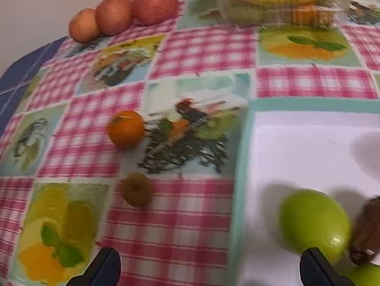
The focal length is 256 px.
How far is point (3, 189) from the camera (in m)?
0.26
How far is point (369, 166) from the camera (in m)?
0.17
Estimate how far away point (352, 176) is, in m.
0.17
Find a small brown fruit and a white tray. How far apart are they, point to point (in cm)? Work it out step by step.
Small brown fruit: at (136, 189), depth ≈ 19.1 cm
White tray: at (368, 128), depth ≈ 18.7 cm
Offset across the image ≈ 20.1 cm
Depth offset = 19.1 − 18.7 = 0.4 cm
Distance = √(offset across the image² + depth offset²) = √(20.1² + 0.4²) = 20.1 cm
